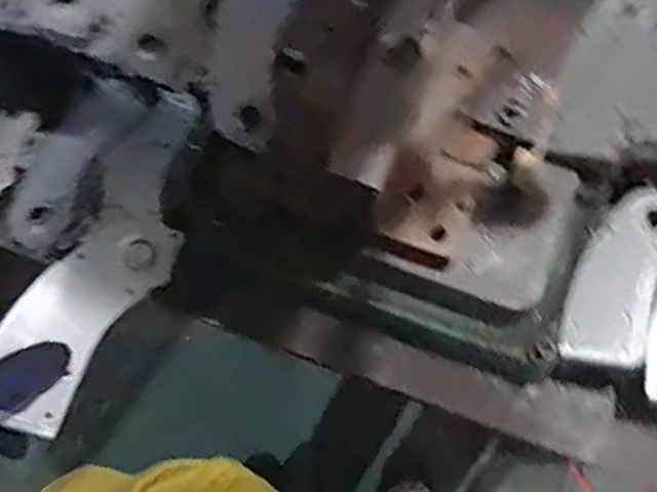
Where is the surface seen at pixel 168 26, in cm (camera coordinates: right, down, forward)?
(-13.6, -18.9, 66.7)

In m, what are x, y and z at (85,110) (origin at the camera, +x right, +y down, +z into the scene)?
(-0.233, -0.131, 0.749)

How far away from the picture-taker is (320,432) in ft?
4.488

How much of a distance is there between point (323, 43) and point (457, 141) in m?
0.159

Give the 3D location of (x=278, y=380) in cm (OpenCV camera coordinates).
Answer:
(-9.1, 25.0, 136.8)

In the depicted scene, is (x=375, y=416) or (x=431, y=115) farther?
(x=375, y=416)

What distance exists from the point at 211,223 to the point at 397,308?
19.1 cm

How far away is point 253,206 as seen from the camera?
67.9cm

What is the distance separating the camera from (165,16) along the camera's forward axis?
673mm

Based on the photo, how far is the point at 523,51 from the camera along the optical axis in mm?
664

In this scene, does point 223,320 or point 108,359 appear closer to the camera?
point 223,320

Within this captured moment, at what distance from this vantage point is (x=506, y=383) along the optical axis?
647 millimetres

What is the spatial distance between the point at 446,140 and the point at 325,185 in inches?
4.39

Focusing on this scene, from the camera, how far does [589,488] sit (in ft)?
4.205

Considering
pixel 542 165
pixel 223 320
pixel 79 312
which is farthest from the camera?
pixel 223 320

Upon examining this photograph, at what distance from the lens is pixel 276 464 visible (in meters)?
1.366

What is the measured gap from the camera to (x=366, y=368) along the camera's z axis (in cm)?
66.8

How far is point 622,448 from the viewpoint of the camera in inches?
49.57

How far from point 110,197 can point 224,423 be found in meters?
0.753

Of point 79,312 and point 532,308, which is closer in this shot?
point 79,312

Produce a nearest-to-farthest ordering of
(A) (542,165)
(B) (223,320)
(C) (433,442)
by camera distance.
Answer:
(A) (542,165) → (B) (223,320) → (C) (433,442)

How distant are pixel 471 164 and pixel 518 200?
5.1cm

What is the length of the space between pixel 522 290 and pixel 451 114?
167mm
